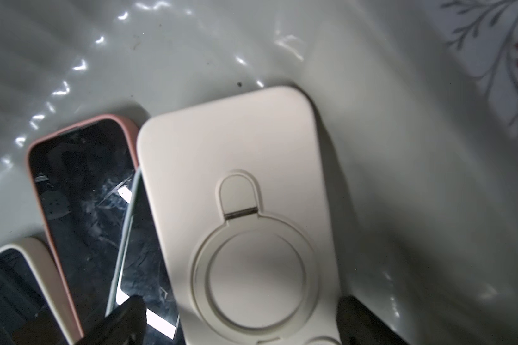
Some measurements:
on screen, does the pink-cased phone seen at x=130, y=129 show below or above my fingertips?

above

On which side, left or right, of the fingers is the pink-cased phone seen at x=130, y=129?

left

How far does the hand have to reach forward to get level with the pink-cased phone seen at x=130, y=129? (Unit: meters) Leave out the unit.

0.045

